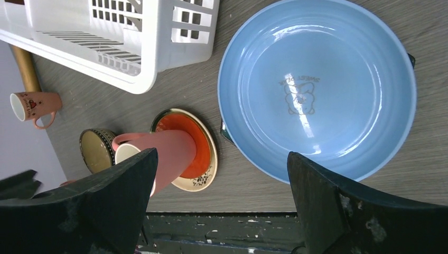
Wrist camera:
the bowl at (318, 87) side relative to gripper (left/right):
right
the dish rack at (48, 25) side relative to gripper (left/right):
left
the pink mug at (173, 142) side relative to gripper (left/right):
left
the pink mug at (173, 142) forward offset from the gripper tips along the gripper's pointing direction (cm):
12
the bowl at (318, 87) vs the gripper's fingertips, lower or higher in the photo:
higher
